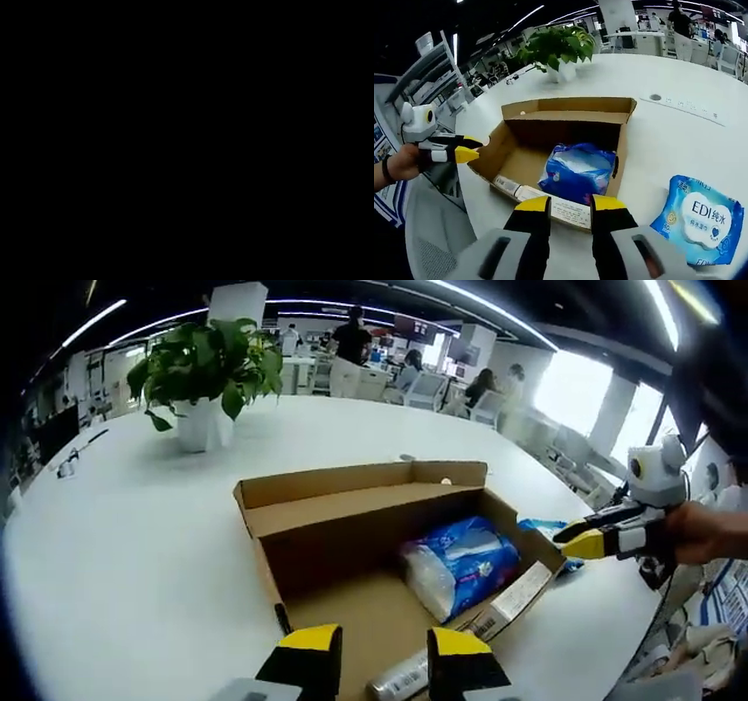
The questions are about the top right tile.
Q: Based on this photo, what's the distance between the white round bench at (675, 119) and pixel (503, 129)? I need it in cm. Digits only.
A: 44.1
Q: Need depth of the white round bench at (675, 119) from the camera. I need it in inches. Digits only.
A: 10.2
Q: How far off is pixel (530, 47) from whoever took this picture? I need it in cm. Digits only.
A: 49.7
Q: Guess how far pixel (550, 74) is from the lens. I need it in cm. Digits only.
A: 63.5
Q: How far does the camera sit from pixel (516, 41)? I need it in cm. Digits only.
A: 477.3
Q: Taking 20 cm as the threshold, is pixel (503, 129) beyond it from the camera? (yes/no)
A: yes
